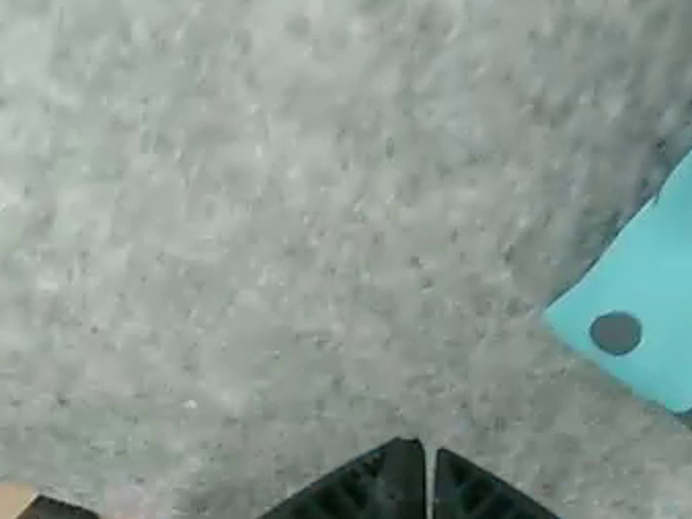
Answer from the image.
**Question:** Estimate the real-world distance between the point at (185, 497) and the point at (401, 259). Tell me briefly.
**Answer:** The Euclidean distance from the point at (185, 497) to the point at (401, 259) measures 9.2 centimetres.

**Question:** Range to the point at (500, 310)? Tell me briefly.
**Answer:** In this image, the depth of the point at (500, 310) is roughly 19.9 centimetres.

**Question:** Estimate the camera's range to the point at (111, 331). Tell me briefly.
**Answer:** The distance between the lens and the point at (111, 331) is 22.5 centimetres.

